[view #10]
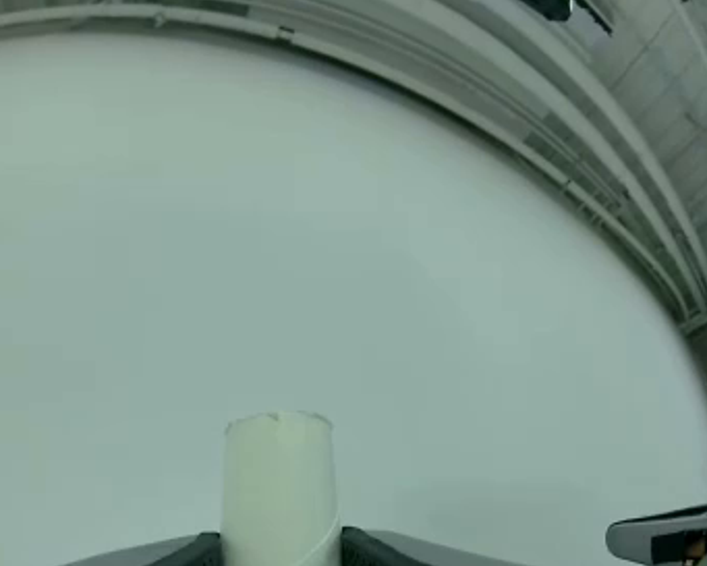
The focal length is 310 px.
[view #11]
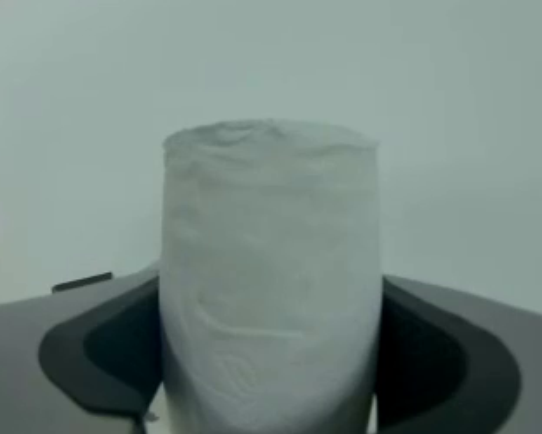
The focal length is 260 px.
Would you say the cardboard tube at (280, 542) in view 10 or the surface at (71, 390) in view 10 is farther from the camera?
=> The surface at (71, 390) in view 10
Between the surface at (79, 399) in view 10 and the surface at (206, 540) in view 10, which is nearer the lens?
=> The surface at (206, 540) in view 10
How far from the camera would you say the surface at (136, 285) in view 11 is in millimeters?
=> 92 millimeters
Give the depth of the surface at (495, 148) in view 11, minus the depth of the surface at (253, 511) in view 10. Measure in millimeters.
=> 160 millimeters
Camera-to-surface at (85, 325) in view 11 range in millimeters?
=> 61 millimeters
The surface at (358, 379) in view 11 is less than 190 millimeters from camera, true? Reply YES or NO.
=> YES
